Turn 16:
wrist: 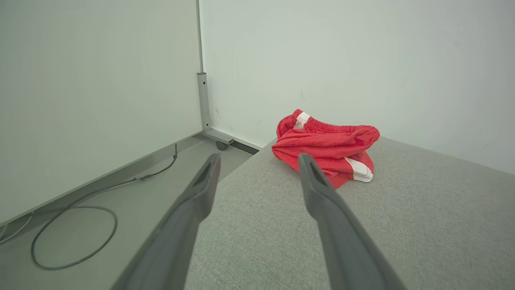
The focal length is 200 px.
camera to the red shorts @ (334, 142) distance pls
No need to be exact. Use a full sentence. The red shorts @ (334, 142) sit 30 cm from the camera.
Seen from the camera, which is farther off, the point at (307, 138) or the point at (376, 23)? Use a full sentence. Comparing how far the point at (307, 138) and the point at (376, 23) are from the camera, the farther is the point at (376, 23).
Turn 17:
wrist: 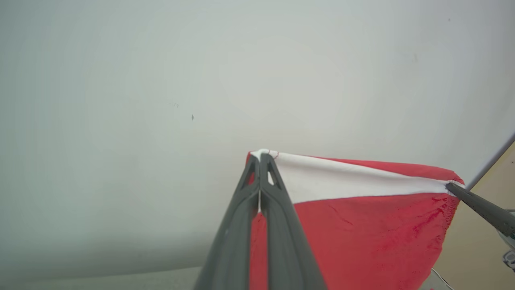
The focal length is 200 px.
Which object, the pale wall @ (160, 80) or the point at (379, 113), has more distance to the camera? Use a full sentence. Of the pale wall @ (160, 80) and the point at (379, 113), the more distant from the viewpoint is the point at (379, 113).
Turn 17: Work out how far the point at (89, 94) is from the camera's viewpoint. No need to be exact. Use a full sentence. The camera's distance to the point at (89, 94) comes out to 26 cm.
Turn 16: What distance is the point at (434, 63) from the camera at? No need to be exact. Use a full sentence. Relative to the camera, the point at (434, 63) sits at a depth of 50 cm.
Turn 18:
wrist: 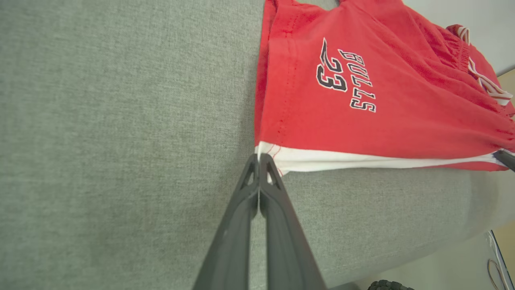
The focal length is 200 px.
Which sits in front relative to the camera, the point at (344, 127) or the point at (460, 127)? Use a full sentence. Of the point at (344, 127) and the point at (460, 127), nearest the camera position is the point at (344, 127).
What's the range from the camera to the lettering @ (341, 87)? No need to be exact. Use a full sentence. The distance from the camera to the lettering @ (341, 87) is 14 cm.
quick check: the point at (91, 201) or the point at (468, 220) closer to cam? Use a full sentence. Looking at the point at (91, 201) and the point at (468, 220), the camera sits closer to the point at (91, 201).
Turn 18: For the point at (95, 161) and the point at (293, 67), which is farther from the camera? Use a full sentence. Measured from the camera, the farther of the point at (95, 161) and the point at (293, 67) is the point at (293, 67).
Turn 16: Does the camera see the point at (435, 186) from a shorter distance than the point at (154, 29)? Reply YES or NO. YES
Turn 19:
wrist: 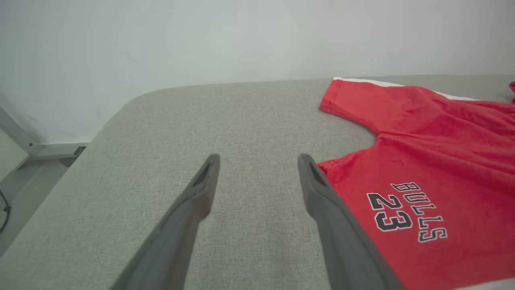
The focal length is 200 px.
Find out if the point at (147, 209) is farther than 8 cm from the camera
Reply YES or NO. YES
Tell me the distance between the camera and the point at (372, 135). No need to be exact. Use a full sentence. From the viewpoint of this photo, the point at (372, 135) is 25 cm away.
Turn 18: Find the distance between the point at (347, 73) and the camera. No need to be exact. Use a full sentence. From where the picture was taken, the point at (347, 73) is about 15 cm away.
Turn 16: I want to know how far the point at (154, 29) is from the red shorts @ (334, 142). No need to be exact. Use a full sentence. The distance from the point at (154, 29) to the red shorts @ (334, 142) is 69 cm.
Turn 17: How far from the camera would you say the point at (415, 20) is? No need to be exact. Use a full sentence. The camera sees the point at (415, 20) at a depth of 38 cm.
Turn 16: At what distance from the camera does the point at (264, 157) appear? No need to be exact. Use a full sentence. The depth of the point at (264, 157) is 35 cm.
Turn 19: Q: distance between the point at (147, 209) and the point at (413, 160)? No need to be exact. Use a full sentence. Between the point at (147, 209) and the point at (413, 160), the distance is 29 cm.
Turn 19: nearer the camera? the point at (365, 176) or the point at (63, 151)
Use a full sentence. Between the point at (365, 176) and the point at (63, 151), the one closer to the camera is the point at (365, 176).
